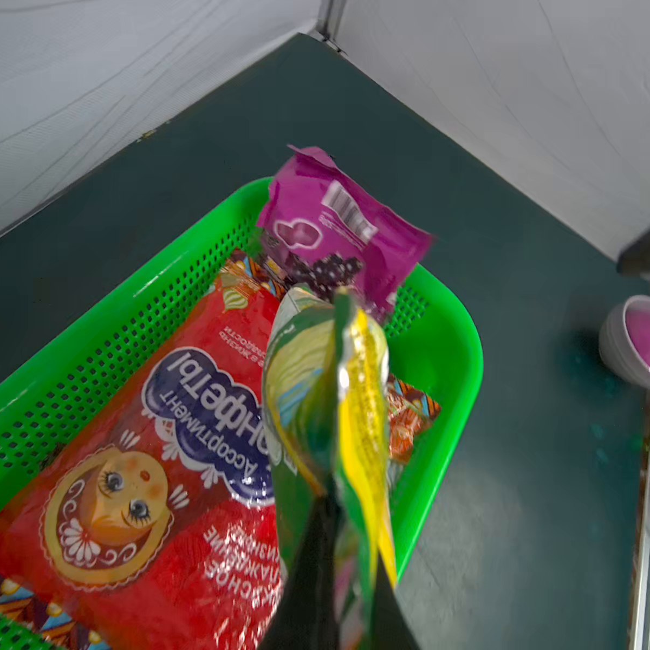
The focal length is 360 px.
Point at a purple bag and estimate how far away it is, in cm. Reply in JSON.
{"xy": [336, 240], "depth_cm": 28.1}
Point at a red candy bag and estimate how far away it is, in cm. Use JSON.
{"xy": [126, 556], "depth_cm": 20.4}
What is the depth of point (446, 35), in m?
0.56
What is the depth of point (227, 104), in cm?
47.4
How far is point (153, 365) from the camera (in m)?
0.26
